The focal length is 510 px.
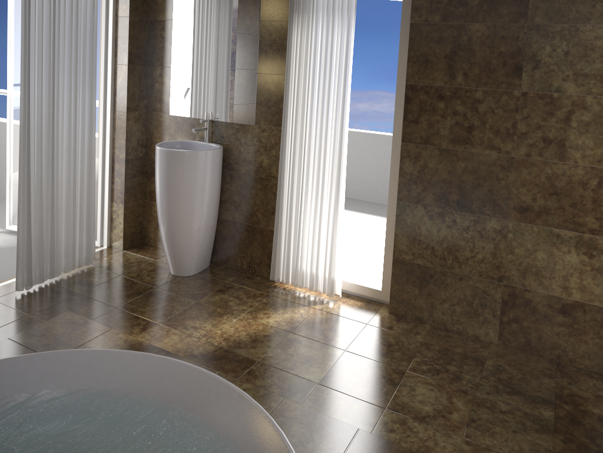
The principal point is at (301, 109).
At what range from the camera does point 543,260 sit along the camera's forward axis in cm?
273

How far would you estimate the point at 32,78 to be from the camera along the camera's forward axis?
310cm

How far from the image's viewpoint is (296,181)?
3359 mm

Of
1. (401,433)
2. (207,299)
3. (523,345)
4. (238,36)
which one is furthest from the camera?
(238,36)

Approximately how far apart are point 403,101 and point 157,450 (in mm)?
2164

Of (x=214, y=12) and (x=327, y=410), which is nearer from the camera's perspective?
(x=327, y=410)

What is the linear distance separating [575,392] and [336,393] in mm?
1168

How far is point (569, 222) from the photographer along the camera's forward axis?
266 cm

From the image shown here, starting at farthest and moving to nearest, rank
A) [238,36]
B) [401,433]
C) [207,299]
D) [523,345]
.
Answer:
[238,36]
[207,299]
[523,345]
[401,433]

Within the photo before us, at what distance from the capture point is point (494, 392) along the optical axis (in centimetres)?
243

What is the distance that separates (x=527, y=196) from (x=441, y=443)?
1.29 meters

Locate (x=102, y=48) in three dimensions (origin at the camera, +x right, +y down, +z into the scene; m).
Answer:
(-1.50, -0.46, 3.85)

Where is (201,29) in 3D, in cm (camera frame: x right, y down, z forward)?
(-73, -58, 371)

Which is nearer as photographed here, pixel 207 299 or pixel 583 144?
pixel 583 144

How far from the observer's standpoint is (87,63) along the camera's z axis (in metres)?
3.46

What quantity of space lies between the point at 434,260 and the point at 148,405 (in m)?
1.72

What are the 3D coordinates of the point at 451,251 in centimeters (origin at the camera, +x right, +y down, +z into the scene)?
(87, 82, 295)

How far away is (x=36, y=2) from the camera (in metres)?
3.10

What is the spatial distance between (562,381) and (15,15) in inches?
176

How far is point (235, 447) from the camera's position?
1883mm

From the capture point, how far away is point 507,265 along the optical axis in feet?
9.24

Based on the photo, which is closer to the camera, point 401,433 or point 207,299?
point 401,433

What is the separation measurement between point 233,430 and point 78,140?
2206 millimetres
